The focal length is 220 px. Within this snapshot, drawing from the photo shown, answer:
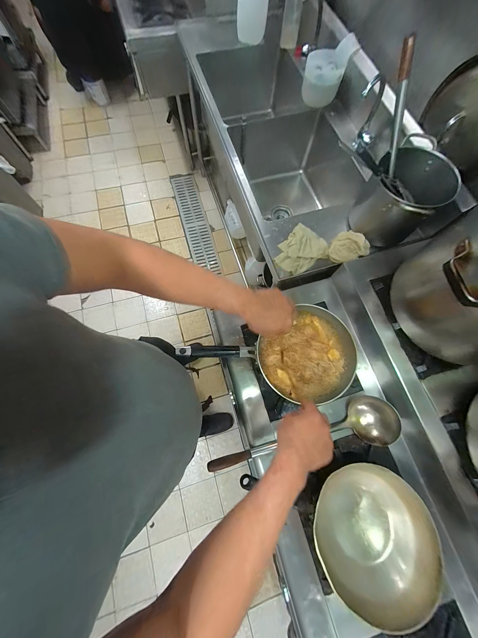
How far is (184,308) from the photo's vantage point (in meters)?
1.762

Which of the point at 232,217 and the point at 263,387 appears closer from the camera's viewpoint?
the point at 263,387

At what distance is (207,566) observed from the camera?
0.313 metres

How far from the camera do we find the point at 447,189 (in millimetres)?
747

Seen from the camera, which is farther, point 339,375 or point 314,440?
point 339,375

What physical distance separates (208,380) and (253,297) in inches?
49.92

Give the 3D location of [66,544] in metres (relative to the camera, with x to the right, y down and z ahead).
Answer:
(-0.139, 0.182, 0.180)

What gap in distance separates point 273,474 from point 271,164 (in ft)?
5.169

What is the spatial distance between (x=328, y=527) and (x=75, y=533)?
2.198ft

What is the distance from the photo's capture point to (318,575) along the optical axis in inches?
22.90

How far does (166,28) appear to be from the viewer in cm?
148.7

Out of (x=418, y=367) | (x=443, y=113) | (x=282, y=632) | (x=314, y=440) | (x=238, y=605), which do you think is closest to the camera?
(x=238, y=605)

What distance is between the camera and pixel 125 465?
248 mm

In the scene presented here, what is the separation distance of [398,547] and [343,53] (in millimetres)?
1869

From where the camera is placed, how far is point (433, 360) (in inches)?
24.58

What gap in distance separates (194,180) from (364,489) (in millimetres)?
2687

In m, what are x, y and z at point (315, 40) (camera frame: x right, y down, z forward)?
(0.395, -1.436, 1.151)

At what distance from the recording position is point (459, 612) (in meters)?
0.584

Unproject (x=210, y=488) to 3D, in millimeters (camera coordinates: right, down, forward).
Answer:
(-181, 1087, 1431)

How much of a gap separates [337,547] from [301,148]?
1769 millimetres

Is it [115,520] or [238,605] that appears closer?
[115,520]

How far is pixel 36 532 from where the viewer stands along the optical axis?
6.45 inches

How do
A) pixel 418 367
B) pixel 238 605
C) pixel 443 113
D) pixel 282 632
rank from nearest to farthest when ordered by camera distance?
pixel 238 605
pixel 418 367
pixel 443 113
pixel 282 632
